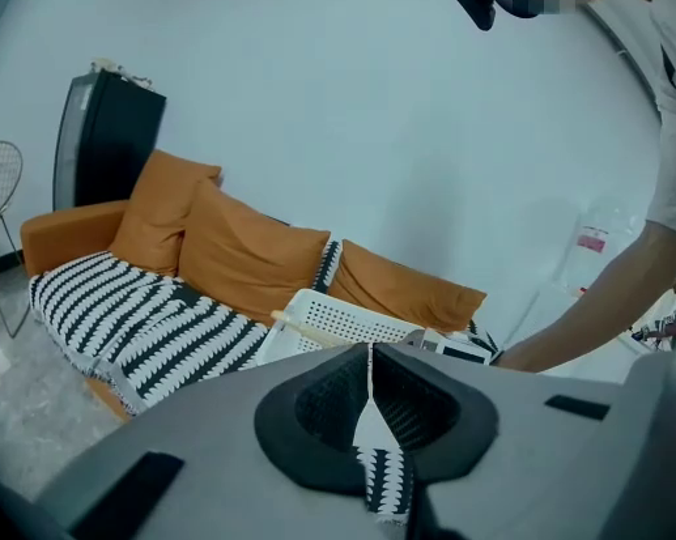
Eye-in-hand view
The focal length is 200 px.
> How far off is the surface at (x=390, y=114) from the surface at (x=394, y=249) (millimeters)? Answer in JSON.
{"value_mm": 477}
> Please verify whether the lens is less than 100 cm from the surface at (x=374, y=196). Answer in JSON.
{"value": true}
